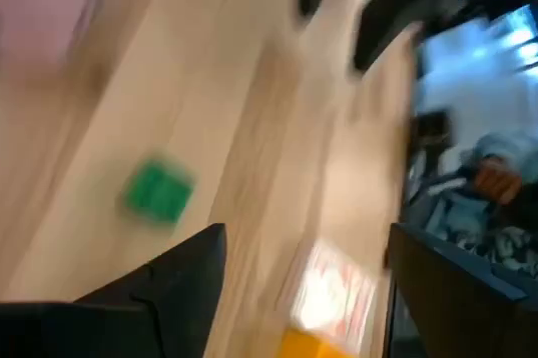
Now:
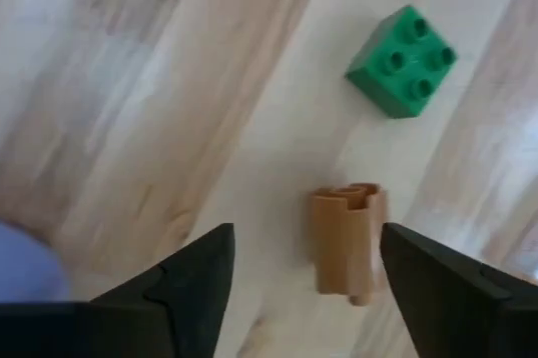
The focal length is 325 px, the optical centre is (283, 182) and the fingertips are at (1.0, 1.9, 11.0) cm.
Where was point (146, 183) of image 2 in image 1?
out of view
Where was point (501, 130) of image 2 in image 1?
[248, 218]
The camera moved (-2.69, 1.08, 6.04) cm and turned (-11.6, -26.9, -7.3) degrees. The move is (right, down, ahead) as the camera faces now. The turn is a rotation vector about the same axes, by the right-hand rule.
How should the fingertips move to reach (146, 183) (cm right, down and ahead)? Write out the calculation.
Same point in image 1: out of view, so can't triangulate
Depth ≈ 12.7 cm
Right of the camera = (x - centre x) · depth / focal length = (146 - 283) · 12.7 / 325 = -5.4 cm
Down from the camera = (y - centre y) · depth / focal length = (183 - 182) · 12.7 / 325 = 0.0 cm
From the fingertips = (right, down, depth) - fingertips = (-5.4, 0.0, 12.7) - (1.0, 1.9, 11.0) = (-6.4, -1.9, 1.7) cm
Between the fingers? no
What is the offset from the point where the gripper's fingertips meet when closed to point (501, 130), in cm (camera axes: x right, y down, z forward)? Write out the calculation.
Same point in image 1: (248, 218)
Lens distortion: small
Without the rotation = (248, 218) rotated by (11.6, 26.9, 7.3) degrees = (406, 156)
Shift in x = 406 - 501 = -95 px
Pixels from centre = 406 - 283 = 123 px
Depth = (focal length · move right - pixels from centre · move ahead) / shift = (325 · (-2.69) - 123 · 6.04) / (-95) = (-874.25 - 742.92) / (-95) = -1617.17 / (-95) = 17.0 cm
Right of the camera = (x - centre x) · depth / focal length = (501 - 283) · 17.0 / 325 = 11.4 cm
Down from the camera = (y - centre y) · depth / focal length = (130 - 182) · 17.0 / 325 = -2.7 cm
From the fingertips = (right, down, depth) - fingertips = (11.4, -2.7, 17.0) - (1.0, 1.9, 11.0) = (10.4, -4.6, 6.0) cm
Between the fingers? no
